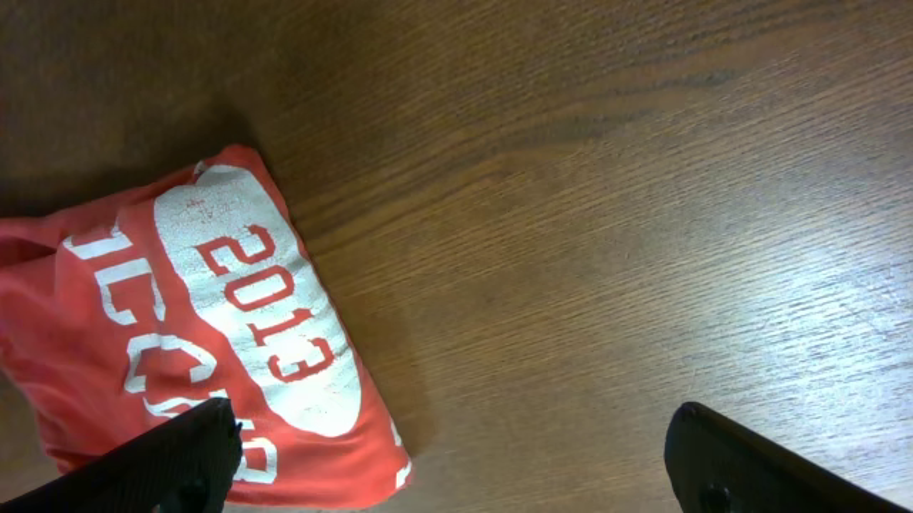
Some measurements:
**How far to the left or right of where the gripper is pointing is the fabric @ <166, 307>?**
13 cm to the left, roughly.

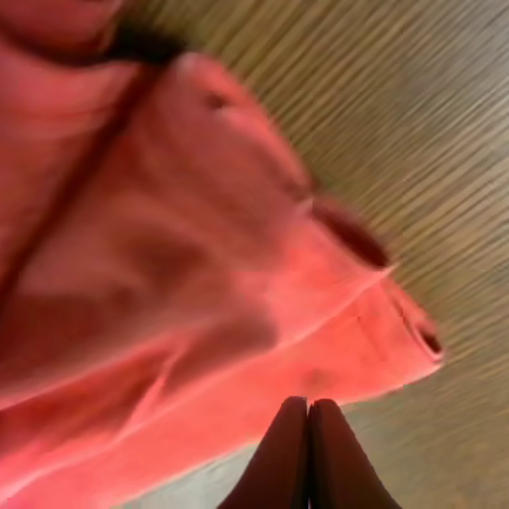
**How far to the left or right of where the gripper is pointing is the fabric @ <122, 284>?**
4 cm to the left, roughly.

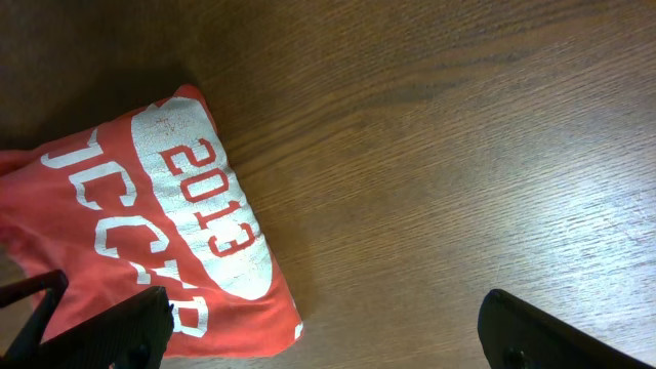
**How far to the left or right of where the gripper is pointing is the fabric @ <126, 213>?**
12 cm to the left, roughly.

